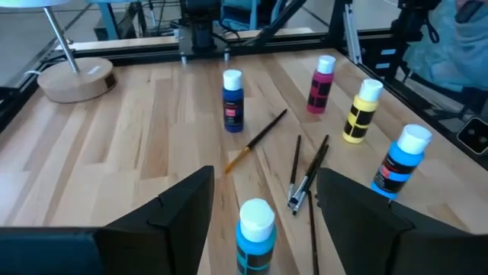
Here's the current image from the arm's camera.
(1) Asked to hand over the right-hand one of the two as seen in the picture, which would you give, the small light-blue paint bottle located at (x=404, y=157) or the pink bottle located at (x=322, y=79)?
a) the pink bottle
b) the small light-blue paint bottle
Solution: b
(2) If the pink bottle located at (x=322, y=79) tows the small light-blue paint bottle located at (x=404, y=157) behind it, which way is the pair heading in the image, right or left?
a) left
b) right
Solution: a
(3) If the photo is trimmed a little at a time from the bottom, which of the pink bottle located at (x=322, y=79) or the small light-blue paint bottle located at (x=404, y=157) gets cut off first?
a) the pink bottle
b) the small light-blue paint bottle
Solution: b
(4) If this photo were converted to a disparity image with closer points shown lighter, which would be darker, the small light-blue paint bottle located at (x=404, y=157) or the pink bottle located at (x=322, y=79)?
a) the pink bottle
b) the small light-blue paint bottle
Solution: a
